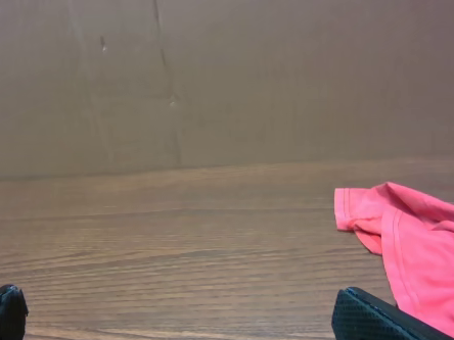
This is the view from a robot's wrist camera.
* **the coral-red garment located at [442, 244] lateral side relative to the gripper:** right
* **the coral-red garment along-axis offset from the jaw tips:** 21.0 cm
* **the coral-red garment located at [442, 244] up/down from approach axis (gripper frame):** 12.7 cm down
